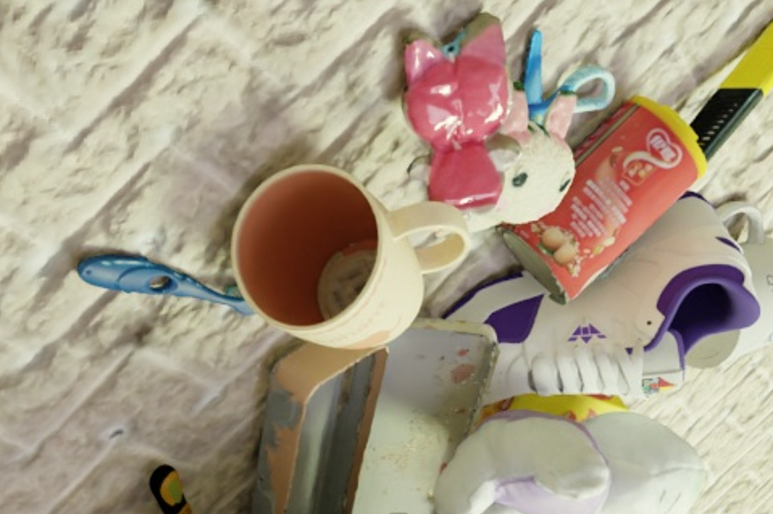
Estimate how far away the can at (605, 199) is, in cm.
92.1
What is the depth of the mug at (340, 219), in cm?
77.2
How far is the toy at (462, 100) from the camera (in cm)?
78.0
